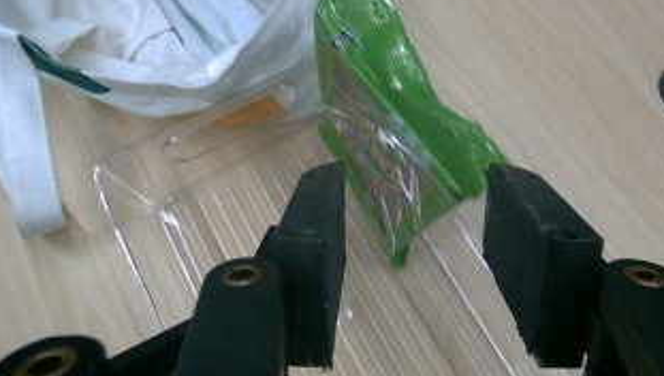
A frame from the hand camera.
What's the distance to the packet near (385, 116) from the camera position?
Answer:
7.5 inches
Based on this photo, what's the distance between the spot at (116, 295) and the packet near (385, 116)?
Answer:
8.8 inches
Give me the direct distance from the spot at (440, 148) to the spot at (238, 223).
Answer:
7.2 inches
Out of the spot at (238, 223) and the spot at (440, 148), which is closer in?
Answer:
the spot at (440, 148)
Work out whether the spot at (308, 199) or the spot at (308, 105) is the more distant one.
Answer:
the spot at (308, 105)
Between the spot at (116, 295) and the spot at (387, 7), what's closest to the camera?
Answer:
the spot at (387, 7)
